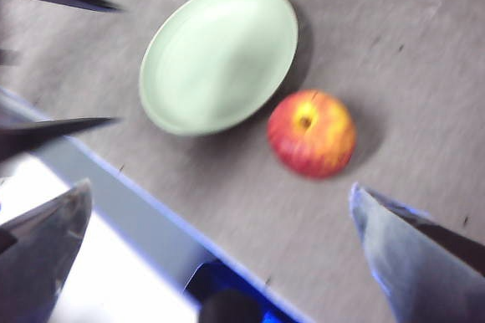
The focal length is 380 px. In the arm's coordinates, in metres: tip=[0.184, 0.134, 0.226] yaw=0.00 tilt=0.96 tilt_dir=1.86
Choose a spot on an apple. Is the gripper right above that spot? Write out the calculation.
Apple: pixel (311, 126)
Where the gripper would land: (323, 279)
Error right in the picture ~ 0.015 m (measured in the arm's xy plane; from this camera angle, the point appears left of the landing spot)
Error up in the picture ~ 0.104 m
Picture right, in the arm's axes = (cos(yaw), sin(yaw)) = (cos(0.00), sin(0.00)) = (1.000, 0.000)
Picture up, in the arm's axes = (-sin(yaw), cos(yaw)) = (0.000, 1.000)
Move = error right * picture right + error up * picture up = 0.015 * (1.000, 0.000) + 0.104 * (0.000, 1.000) = (0.015, 0.104) m
Goal = tip + move = (0.184, 0.134) + (0.015, 0.104) = (0.199, 0.238) m
Length of the move = sqrt(0.015**2 + 0.104**2) = 0.105 m
Lined up (within 0.02 m)? 0.105 >= 0.02, so no
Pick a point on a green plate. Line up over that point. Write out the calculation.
Green plate: pixel (218, 58)
Where the gripper would land: (323, 279)
Error right in the picture ~ -0.093 m
Error up in the picture ~ 0.254 m
Picture right, in the arm's axes = (cos(yaw), sin(yaw)) = (cos(0.00), sin(0.00)) = (1.000, 0.000)
Picture up, in the arm's axes = (-sin(yaw), cos(yaw)) = (0.000, 1.000)
Move = error right * picture right + error up * picture up = -0.093 * (1.000, 0.000) + 0.254 * (0.000, 1.000) = (-0.093, 0.254) m
Goal = tip + move = (0.184, 0.134) + (-0.093, 0.254) = (0.091, 0.388) m
Length of the move = sqrt((-0.093)**2 + 0.254**2) = 0.270 m
Lined up before the move (within 0.02 m)? 0.270 >= 0.02, so no
